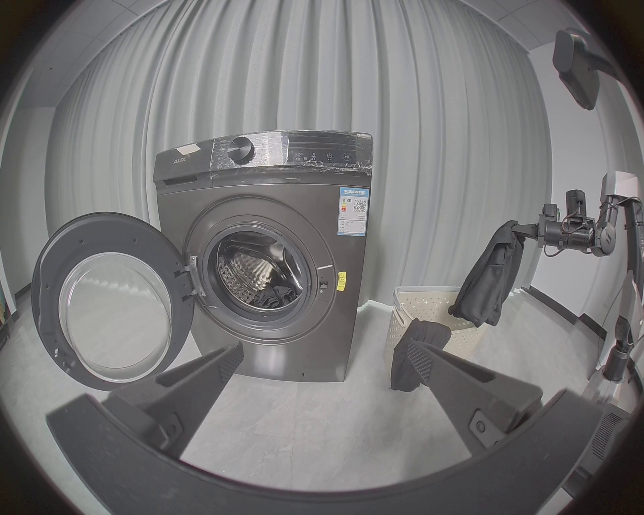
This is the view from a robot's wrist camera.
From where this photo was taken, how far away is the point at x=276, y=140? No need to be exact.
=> 35 centimeters.
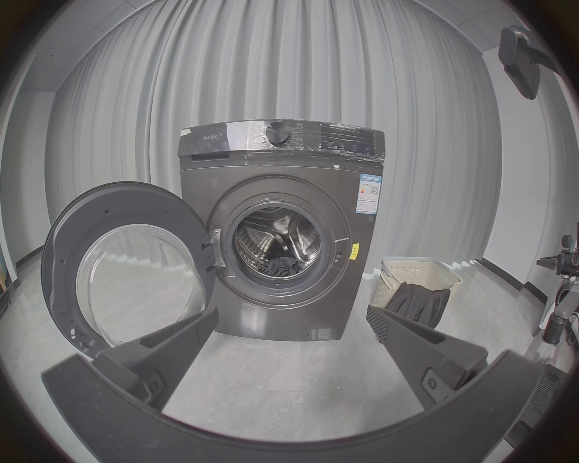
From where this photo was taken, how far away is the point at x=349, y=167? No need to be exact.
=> 39 centimeters.
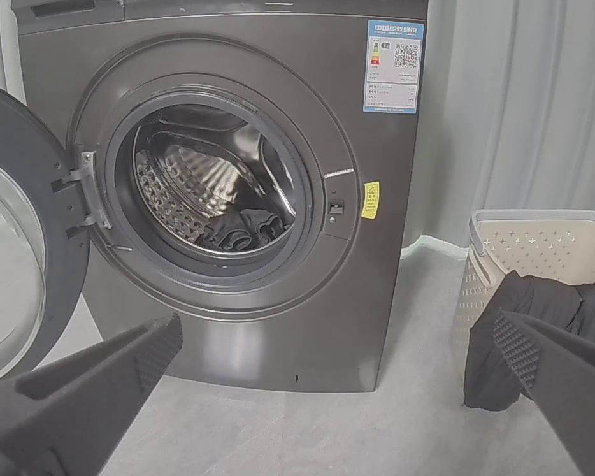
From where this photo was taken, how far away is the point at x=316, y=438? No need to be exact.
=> 65 centimeters.
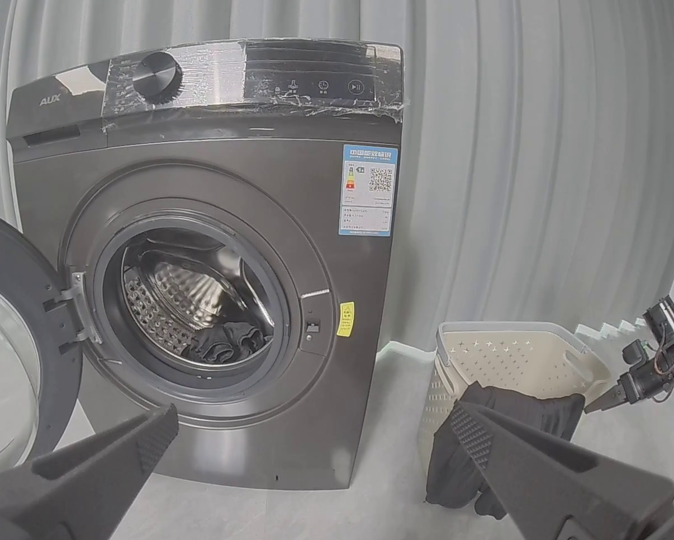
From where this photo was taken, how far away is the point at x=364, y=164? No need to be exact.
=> 34 centimeters.
